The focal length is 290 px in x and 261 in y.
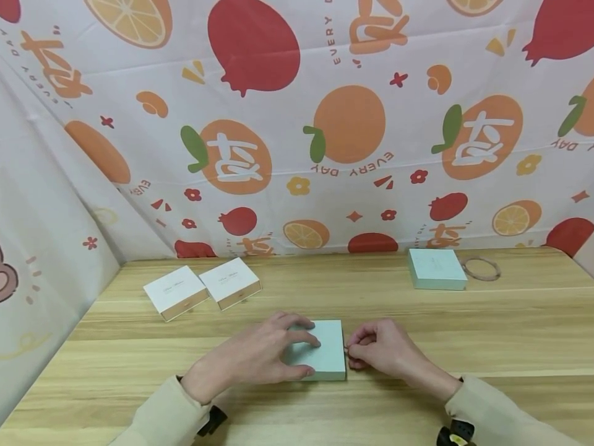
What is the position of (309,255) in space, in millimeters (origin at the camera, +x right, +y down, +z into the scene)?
(29, 83, 678)

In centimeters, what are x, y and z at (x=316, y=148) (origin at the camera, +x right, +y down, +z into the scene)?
(3.1, -13.4, 47.2)

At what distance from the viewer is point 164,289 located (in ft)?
1.838

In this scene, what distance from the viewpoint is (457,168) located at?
50.6 centimetres

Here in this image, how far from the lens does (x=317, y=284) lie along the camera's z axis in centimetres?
59.7

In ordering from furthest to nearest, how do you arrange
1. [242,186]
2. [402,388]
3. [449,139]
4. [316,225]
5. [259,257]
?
[259,257] > [316,225] > [242,186] > [449,139] > [402,388]

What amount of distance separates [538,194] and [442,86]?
0.346 metres

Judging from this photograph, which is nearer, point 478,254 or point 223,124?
point 223,124

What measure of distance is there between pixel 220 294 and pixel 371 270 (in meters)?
0.316

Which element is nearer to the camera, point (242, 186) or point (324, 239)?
point (242, 186)

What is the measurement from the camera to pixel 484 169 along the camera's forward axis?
51.3 cm

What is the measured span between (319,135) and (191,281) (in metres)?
0.385

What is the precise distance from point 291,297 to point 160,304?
0.778 ft

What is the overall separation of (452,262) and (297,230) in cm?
32.6

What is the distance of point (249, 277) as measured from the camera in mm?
580

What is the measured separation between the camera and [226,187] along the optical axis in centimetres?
53.6

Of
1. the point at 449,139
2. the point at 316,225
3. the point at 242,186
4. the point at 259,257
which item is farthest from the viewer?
the point at 259,257

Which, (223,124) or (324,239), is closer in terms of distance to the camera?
(223,124)

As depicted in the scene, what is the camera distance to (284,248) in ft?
2.204

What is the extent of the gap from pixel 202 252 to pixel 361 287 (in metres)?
0.365

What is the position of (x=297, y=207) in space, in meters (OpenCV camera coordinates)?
(0.001, -0.034, 0.571)

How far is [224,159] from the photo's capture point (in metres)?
0.504

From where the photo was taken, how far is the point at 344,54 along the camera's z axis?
374 mm
